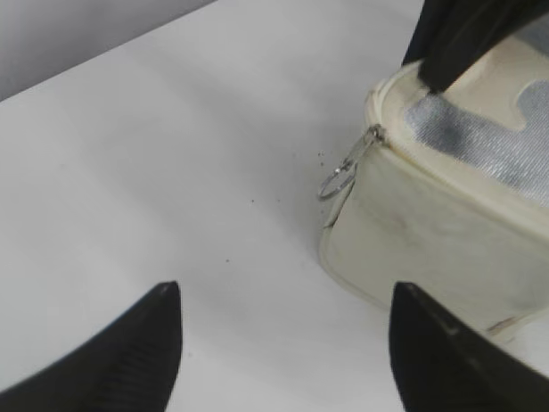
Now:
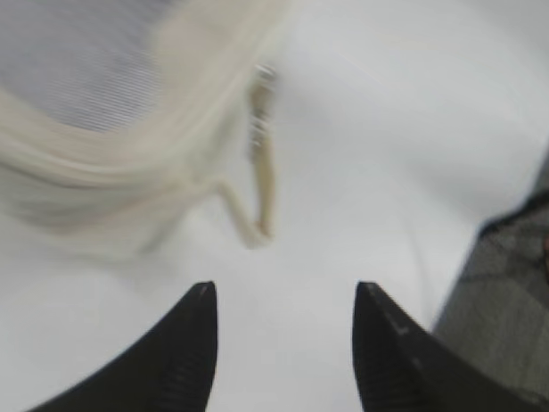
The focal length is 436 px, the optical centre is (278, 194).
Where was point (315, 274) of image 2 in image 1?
out of view
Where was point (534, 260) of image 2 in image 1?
out of view
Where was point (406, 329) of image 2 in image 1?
on the gripper
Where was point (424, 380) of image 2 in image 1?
on the gripper
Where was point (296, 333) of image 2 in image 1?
out of view
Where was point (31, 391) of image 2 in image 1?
out of view
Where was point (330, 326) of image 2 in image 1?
out of view
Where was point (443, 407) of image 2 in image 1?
on the gripper
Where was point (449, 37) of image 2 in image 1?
out of view
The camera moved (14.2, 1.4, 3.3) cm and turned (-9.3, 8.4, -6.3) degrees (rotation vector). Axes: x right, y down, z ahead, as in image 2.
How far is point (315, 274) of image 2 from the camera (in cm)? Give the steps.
In image 1: out of view, so can't triangulate
Depth by eye ≈ 28.5 cm
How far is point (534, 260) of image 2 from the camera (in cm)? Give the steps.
In image 1: out of view, so can't triangulate
Depth by eye ≈ 118.1 cm
